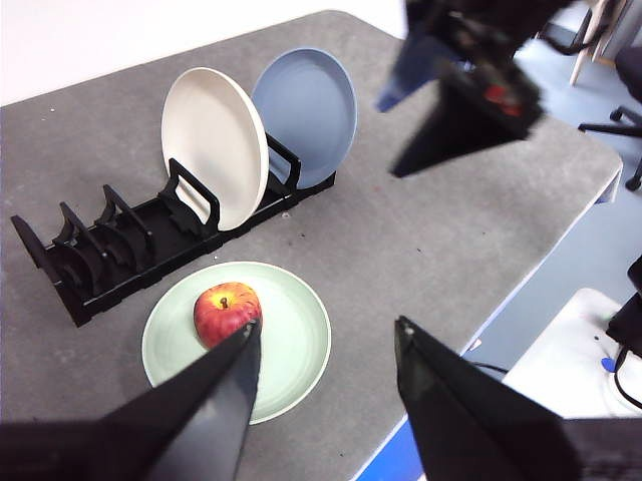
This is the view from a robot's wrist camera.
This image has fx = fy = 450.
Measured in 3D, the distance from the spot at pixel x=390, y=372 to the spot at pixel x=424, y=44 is 35.9 cm.
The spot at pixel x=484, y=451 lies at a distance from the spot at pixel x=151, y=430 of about 5.4 cm.
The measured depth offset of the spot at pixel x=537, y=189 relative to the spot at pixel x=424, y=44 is 49.1 cm.
